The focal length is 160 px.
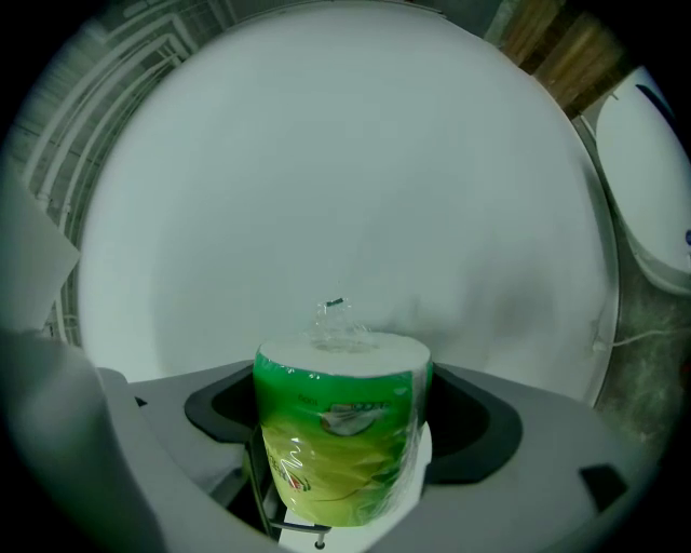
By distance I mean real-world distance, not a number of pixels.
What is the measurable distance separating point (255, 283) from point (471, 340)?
22.6 centimetres

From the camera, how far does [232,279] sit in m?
0.146

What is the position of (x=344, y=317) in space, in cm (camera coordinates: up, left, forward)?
(-3.6, 0.1, 14.6)

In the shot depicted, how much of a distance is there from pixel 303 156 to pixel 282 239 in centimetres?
9.5

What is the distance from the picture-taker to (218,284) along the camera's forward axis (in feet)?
0.479

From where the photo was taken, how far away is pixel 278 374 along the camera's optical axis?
6.3 cm

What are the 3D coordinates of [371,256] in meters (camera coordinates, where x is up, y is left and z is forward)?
(0.019, -0.023, 0.144)

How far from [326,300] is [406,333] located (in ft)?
0.261

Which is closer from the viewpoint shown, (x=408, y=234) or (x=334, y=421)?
(x=334, y=421)

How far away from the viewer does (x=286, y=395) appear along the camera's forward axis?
0.060m

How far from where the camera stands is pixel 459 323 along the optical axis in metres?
0.140

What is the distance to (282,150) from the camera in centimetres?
14.8

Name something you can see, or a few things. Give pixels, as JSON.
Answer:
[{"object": "wrapped new roll", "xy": [343, 432]}]

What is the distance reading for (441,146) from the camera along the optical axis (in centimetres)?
14.5

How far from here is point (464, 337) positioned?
13.9 centimetres

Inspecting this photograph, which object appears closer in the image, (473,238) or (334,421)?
(334,421)

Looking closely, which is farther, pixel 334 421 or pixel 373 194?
pixel 373 194

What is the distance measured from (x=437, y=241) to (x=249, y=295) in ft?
0.621
